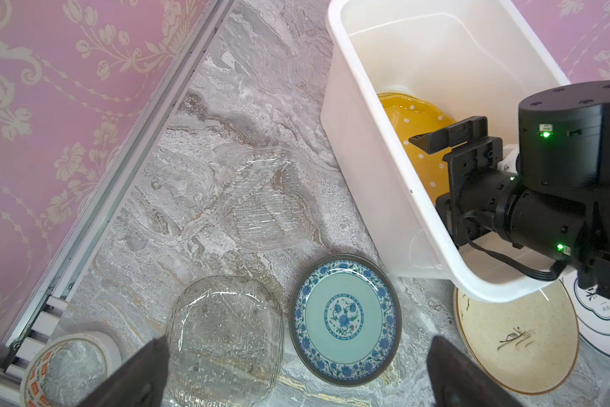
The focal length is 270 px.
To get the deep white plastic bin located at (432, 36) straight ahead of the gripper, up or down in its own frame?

up

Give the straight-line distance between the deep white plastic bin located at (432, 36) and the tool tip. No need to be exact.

~18 in

